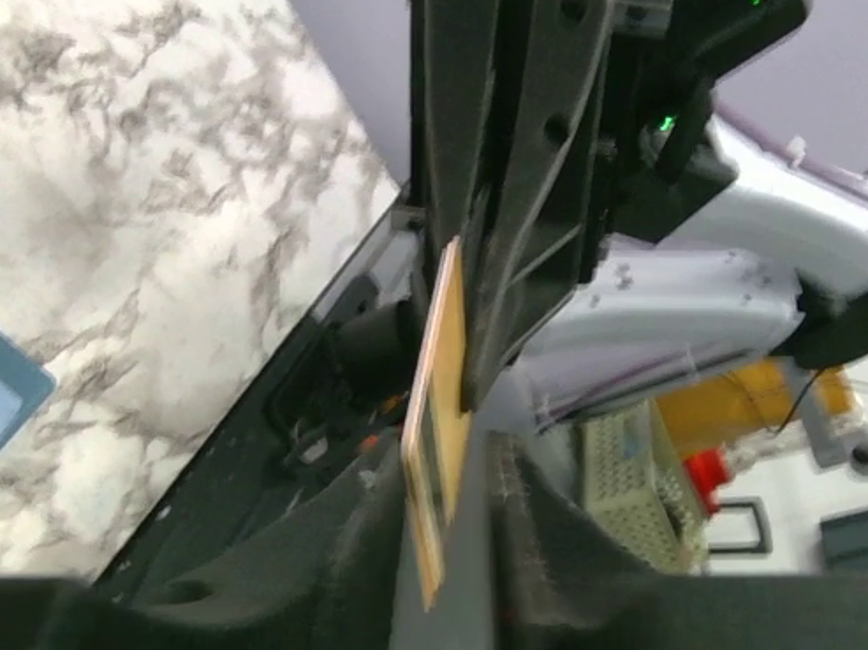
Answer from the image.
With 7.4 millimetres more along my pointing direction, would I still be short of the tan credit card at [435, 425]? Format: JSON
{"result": true}
